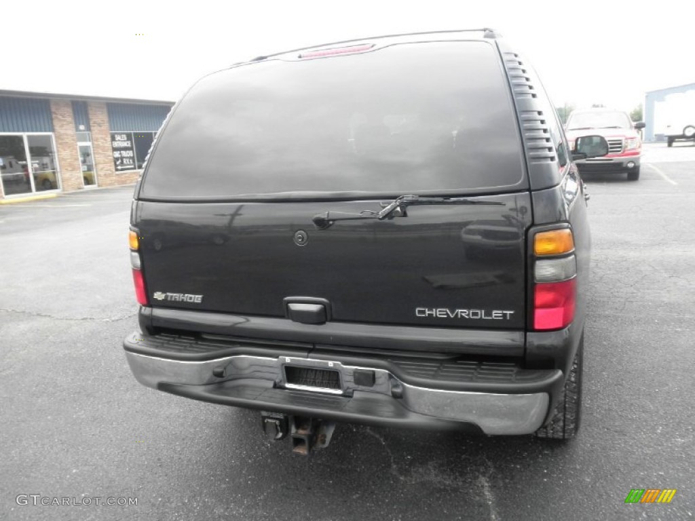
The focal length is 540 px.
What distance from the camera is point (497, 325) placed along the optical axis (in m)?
2.14

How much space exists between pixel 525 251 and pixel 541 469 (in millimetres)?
1238

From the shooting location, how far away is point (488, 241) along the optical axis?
2066 millimetres

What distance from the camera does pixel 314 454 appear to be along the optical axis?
289 centimetres

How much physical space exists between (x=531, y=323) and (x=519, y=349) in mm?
113

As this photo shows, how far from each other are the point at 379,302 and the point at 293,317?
40 centimetres

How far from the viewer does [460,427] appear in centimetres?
212

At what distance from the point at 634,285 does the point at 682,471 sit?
3.22 meters

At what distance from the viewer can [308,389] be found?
2.35 meters

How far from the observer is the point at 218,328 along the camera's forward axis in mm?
2553

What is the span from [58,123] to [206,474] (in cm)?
2307

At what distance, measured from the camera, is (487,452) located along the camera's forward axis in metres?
2.80

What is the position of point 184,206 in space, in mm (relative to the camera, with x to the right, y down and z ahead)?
(-751, -249, 2510)

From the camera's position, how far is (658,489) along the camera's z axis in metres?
2.45

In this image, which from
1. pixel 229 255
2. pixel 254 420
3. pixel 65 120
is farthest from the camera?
pixel 65 120

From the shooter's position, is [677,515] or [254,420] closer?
[677,515]

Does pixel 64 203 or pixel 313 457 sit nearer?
pixel 313 457

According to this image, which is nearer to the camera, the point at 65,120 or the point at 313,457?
the point at 313,457

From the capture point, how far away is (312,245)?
7.51ft

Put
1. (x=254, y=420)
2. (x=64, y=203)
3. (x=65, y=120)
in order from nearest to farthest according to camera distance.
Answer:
1. (x=254, y=420)
2. (x=64, y=203)
3. (x=65, y=120)

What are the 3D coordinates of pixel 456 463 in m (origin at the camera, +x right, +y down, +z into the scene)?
(0.55, 1.02, 2.73)

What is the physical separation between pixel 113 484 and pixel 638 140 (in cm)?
1428

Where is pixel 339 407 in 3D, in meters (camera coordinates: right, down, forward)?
(-0.04, 0.61, 2.25)
